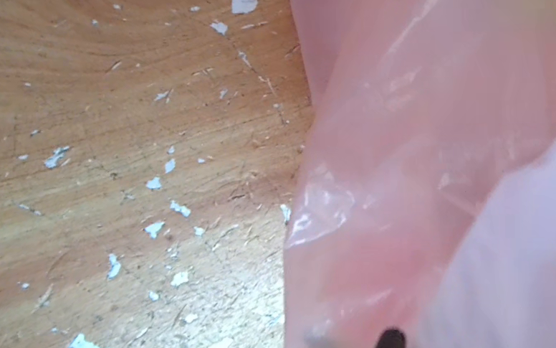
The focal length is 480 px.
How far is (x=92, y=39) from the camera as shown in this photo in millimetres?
199

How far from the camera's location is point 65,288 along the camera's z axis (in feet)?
0.731

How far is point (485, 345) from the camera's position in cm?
8.8

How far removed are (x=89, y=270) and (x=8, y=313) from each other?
27mm

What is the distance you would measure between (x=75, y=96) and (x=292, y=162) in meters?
0.083

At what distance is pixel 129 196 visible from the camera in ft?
0.713

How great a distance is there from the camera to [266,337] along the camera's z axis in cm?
24.5

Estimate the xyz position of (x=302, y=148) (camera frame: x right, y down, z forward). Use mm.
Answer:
(12, -11, 223)

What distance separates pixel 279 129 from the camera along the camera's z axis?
21.9 centimetres

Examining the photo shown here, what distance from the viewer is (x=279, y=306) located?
0.242 m

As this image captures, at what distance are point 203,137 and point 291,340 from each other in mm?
95

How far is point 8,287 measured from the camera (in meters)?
0.219

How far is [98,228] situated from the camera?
218mm

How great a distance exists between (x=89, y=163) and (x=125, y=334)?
0.066 m

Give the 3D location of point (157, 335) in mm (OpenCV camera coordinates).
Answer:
(-43, 58, 234)

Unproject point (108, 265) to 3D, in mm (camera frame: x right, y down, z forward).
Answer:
(-59, 30, 223)
